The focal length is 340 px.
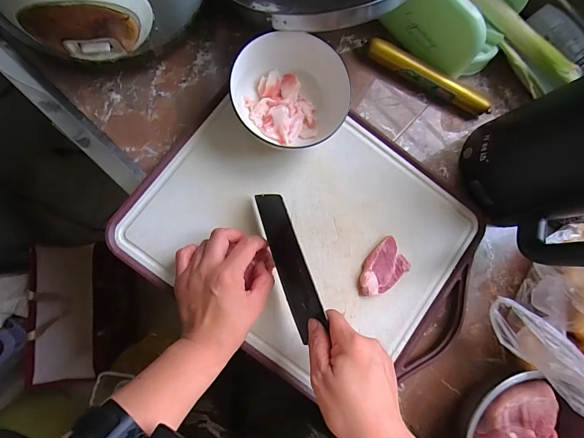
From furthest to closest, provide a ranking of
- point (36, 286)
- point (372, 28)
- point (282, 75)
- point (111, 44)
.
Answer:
point (36, 286) > point (372, 28) > point (282, 75) > point (111, 44)

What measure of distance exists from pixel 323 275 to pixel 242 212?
0.396ft

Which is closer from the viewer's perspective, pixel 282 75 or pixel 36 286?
pixel 282 75

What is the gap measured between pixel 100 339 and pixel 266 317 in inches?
25.61

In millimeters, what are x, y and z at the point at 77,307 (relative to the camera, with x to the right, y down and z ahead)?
(-596, 246, 930)

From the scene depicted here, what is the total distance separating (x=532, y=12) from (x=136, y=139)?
516 millimetres

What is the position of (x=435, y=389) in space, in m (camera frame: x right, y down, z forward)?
(0.175, 0.209, 0.417)

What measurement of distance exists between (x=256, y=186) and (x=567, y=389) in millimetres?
390

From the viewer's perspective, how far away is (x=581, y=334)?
0.384 m

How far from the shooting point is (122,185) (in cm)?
38.7

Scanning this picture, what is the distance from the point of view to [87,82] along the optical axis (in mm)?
400

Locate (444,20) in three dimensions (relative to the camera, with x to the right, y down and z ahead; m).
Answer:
(0.179, -0.234, 0.402)

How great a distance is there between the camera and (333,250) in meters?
0.403

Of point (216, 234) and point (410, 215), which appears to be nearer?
point (216, 234)

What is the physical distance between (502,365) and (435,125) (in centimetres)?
31.7

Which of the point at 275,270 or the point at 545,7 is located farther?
the point at 545,7

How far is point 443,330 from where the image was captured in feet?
1.386

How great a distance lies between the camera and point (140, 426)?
0.251m

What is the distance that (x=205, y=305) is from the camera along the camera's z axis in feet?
1.031

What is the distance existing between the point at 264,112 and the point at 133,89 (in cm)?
16.5

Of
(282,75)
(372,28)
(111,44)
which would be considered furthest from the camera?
(372,28)

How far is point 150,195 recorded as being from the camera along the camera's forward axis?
0.380m

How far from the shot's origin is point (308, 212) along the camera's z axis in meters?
0.403
